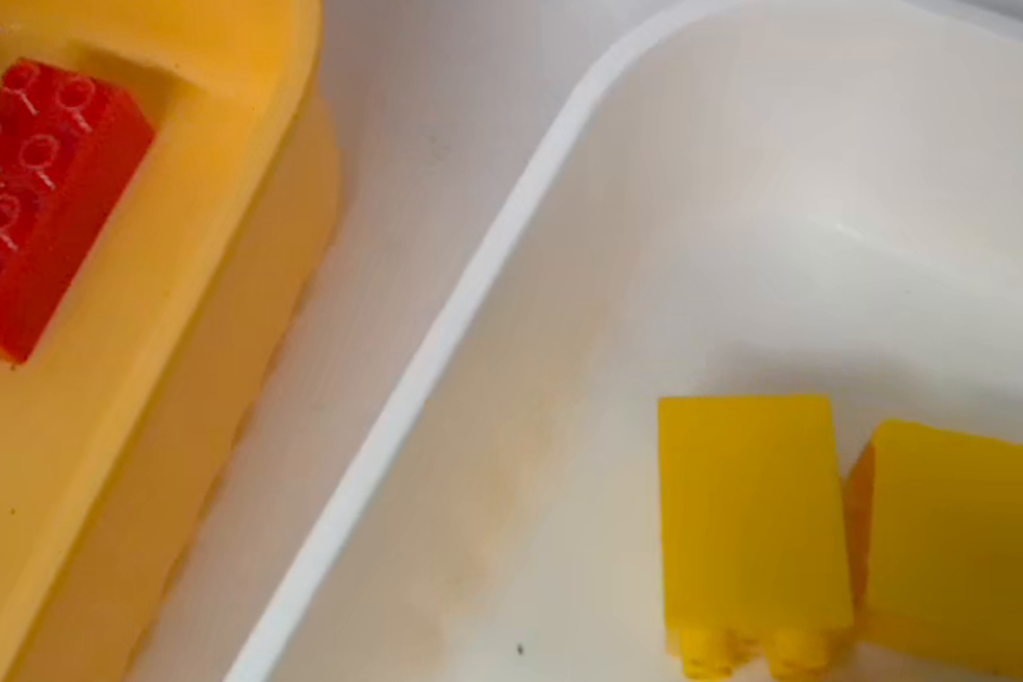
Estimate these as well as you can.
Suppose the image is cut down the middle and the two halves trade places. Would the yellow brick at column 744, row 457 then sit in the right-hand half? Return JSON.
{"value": "no"}
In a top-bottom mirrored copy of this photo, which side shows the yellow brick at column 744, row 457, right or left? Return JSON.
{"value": "right"}
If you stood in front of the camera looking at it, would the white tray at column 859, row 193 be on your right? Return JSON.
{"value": "no"}
